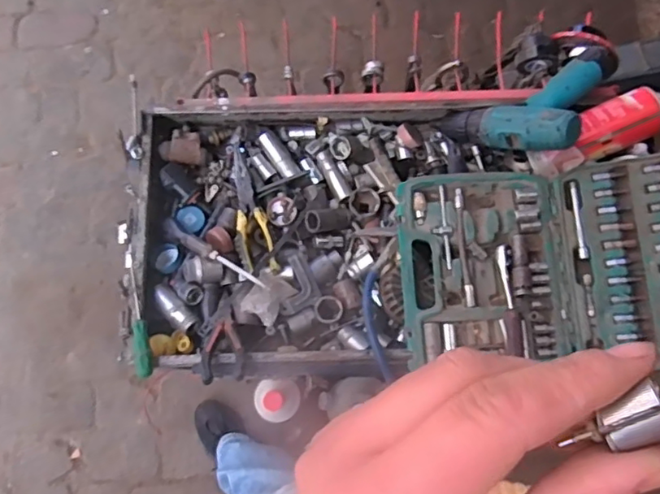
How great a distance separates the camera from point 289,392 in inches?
46.66

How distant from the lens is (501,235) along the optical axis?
70.4cm

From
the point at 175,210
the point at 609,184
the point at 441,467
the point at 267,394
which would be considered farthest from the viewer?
the point at 267,394

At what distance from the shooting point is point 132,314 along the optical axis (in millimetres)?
696

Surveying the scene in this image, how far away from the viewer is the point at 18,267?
4.894ft

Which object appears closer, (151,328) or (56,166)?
(151,328)

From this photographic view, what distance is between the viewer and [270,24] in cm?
160.0

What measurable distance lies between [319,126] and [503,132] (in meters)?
0.26

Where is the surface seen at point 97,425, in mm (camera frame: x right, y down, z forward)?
(-563, 433, 1377)

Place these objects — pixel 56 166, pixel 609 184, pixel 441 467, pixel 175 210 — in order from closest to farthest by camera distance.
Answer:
1. pixel 441 467
2. pixel 609 184
3. pixel 175 210
4. pixel 56 166

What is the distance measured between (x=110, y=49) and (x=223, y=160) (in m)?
1.02

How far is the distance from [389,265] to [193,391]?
2.682 ft

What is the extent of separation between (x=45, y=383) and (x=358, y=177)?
103.5 centimetres

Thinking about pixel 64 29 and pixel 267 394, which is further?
pixel 64 29

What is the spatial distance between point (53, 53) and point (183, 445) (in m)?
1.18

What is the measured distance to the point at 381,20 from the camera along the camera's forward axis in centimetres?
160.3

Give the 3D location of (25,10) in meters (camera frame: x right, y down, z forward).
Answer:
(-0.892, -0.692, 1.662)

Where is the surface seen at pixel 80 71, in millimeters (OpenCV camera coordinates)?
(-716, -506, 1630)

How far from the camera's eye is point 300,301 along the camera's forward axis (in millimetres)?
741

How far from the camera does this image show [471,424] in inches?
5.34

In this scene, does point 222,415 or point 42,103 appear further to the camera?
point 42,103

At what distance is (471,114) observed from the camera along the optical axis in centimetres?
73.7

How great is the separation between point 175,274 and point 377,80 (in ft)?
1.29
